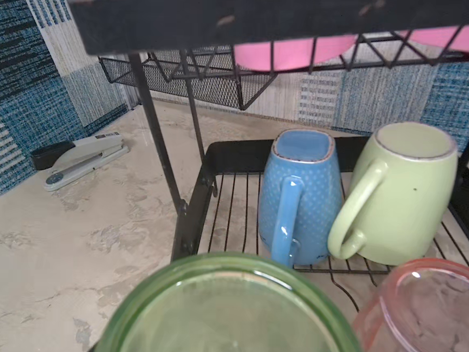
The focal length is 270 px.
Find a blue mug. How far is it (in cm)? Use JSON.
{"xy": [300, 203], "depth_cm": 23.2}
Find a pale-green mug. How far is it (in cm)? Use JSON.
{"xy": [402, 182], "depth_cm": 21.4}
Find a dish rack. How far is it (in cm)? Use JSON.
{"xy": [170, 6], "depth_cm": 9.3}
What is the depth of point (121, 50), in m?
0.103
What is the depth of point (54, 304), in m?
0.308
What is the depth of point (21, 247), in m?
0.377
